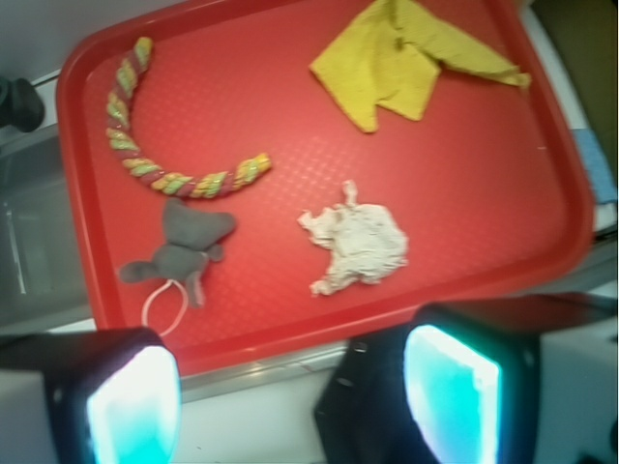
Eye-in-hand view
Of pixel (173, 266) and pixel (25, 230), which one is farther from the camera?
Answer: pixel (25, 230)
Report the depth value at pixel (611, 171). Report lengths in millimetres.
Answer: approximately 247 mm
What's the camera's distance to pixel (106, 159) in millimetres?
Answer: approximately 260 mm
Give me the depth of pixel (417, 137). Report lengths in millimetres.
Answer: approximately 252 mm
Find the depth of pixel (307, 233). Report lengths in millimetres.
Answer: approximately 249 mm
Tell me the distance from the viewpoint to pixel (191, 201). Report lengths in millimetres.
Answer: approximately 253 mm
